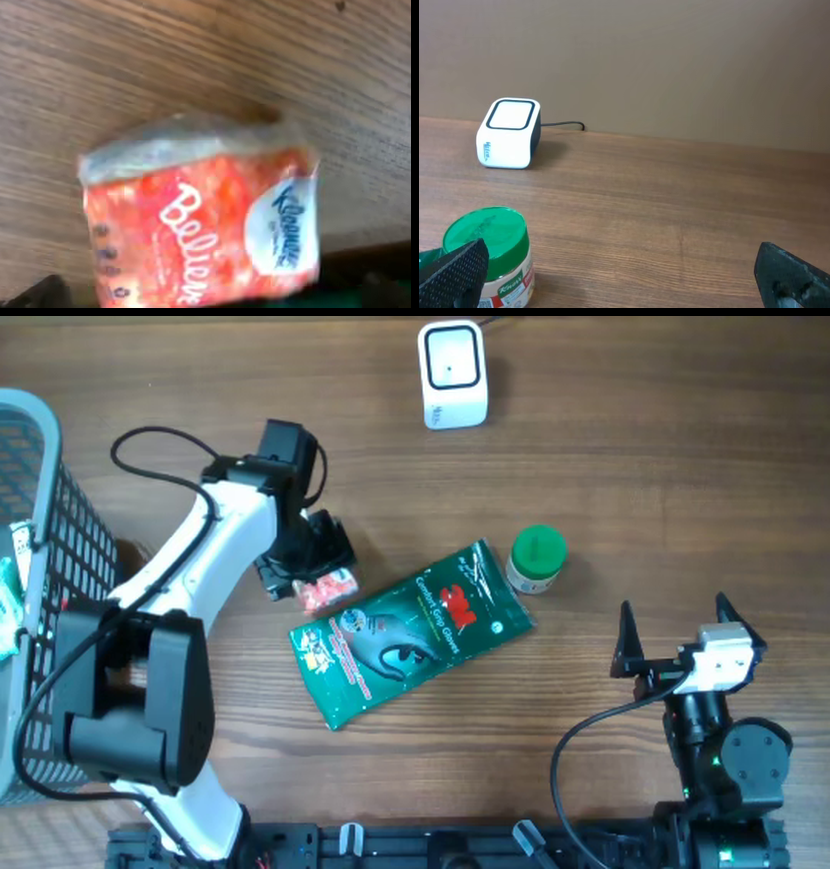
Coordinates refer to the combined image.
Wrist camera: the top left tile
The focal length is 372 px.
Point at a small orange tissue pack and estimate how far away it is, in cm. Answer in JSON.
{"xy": [199, 237], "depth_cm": 10.9}
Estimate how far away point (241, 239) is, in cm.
11.1
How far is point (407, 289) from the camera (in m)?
0.159
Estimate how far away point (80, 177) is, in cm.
10.1
